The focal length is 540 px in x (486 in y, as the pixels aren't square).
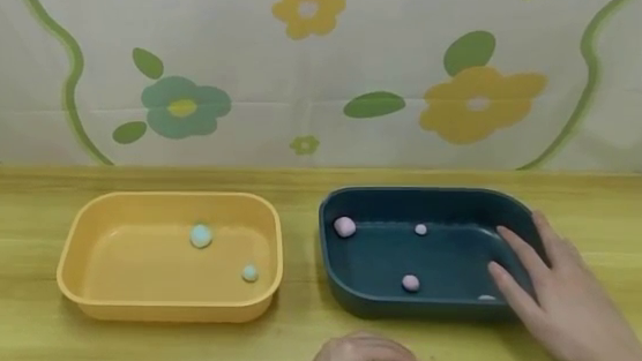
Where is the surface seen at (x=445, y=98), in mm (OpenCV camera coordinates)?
(155, -116, 710)

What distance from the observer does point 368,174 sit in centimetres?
80.8

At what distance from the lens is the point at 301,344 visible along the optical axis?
0.62 metres

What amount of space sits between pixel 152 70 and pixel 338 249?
0.34 meters

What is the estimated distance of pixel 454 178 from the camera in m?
0.81

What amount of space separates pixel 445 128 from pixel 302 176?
207mm

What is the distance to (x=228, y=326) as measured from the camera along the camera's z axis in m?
0.62

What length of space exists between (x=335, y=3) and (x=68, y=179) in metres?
0.48

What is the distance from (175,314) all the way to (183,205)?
6.57 inches

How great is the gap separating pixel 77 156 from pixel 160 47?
270mm

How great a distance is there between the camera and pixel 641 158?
81.7 centimetres

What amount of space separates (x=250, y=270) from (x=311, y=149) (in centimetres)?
21.5

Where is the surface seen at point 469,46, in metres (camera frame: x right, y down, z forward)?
(0.171, -0.174, 0.646)

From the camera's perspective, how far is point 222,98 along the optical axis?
27.25 inches

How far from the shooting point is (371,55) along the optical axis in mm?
649

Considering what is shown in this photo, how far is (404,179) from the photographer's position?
2.630 ft

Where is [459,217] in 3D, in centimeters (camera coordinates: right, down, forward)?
(17.3, 4.9, 75.4)

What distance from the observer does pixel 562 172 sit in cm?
84.6
